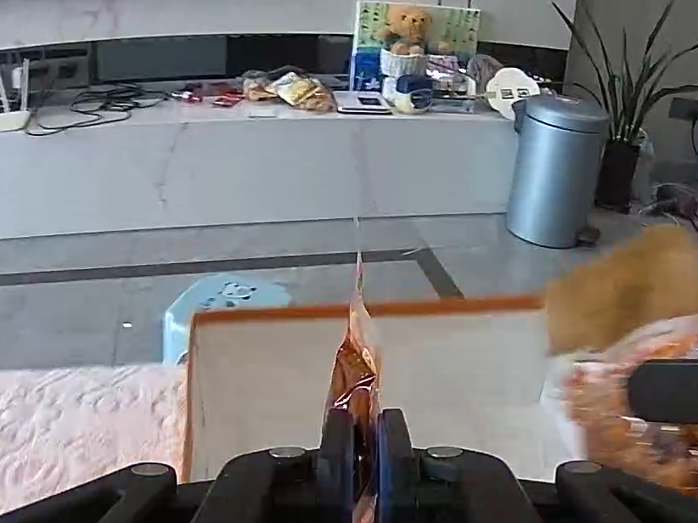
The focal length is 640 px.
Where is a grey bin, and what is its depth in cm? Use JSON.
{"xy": [557, 171], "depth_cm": 163.5}
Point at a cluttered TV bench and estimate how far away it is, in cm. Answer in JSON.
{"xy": [166, 149], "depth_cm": 154.5}
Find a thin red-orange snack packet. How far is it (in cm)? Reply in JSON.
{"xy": [357, 379], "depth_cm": 13.0}
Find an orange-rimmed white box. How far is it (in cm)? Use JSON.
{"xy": [268, 379], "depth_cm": 45.9}
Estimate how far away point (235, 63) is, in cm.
176.7
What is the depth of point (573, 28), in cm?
189.3
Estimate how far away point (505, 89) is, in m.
1.76
